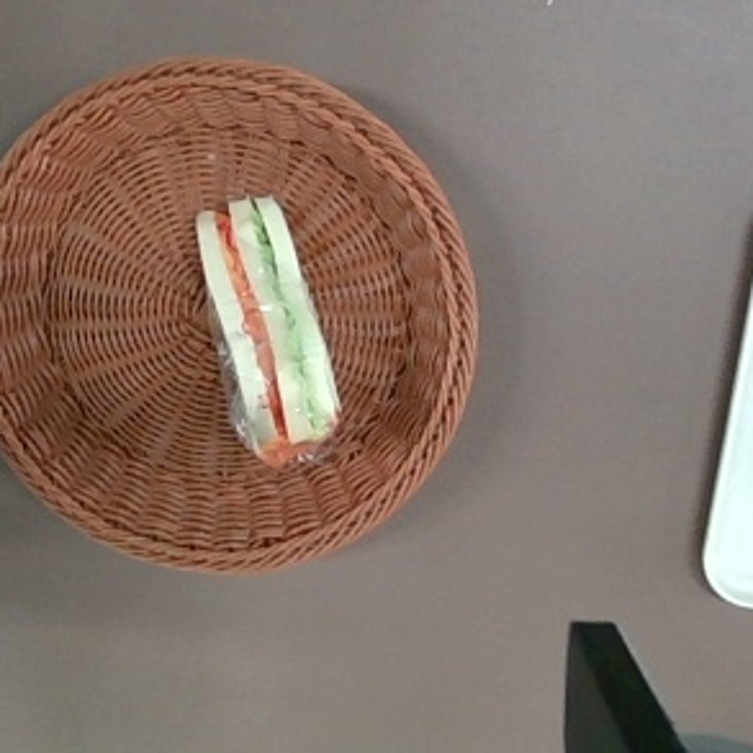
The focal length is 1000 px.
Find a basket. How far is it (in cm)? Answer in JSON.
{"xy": [83, 304], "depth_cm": 60.0}
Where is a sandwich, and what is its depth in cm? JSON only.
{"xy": [268, 330], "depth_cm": 50.7}
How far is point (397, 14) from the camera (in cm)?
56.7
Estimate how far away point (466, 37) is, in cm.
56.7
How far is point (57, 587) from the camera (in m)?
0.653
